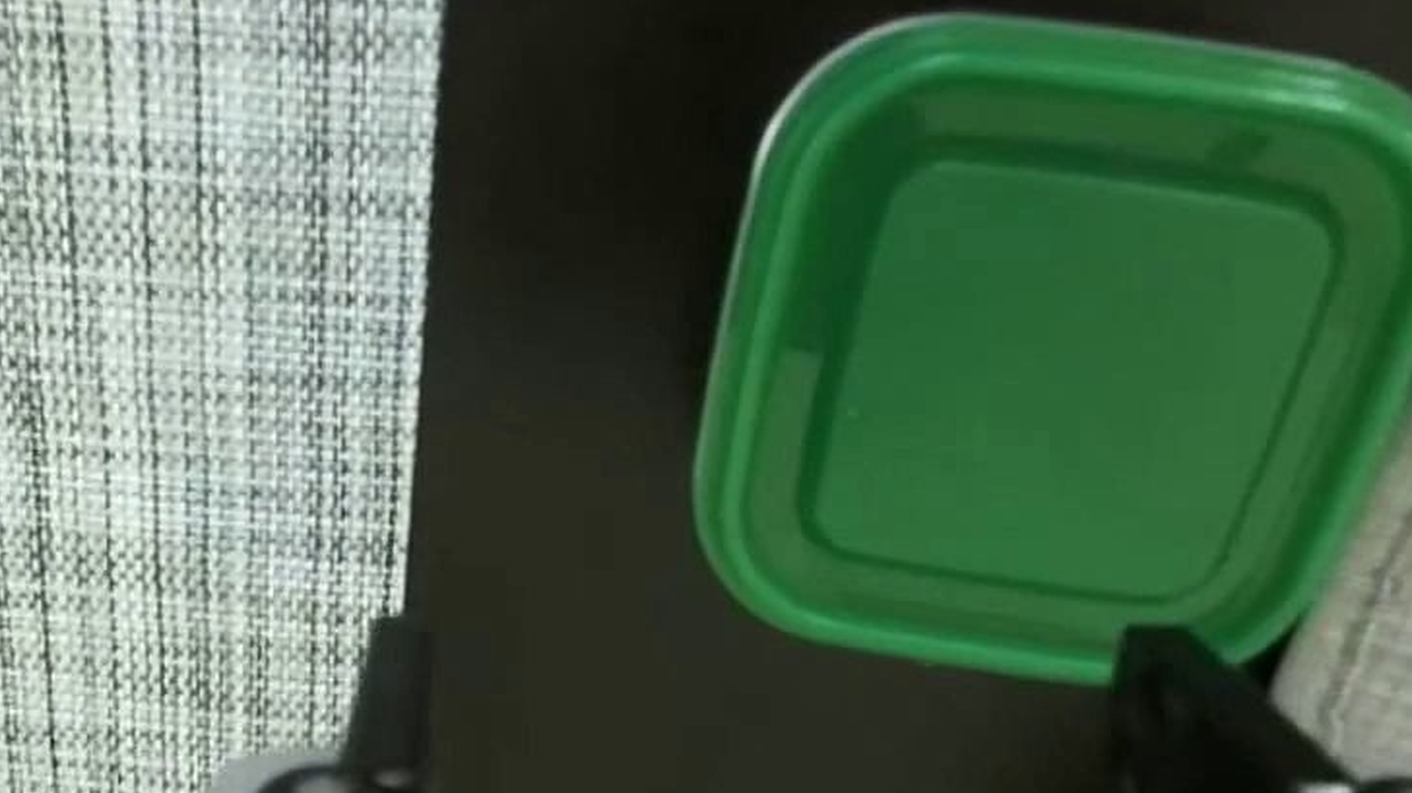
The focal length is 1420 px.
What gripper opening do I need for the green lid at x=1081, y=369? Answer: About 9.5cm, judging by the image.
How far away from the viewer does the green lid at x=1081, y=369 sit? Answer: Somewhere near 19.8cm.
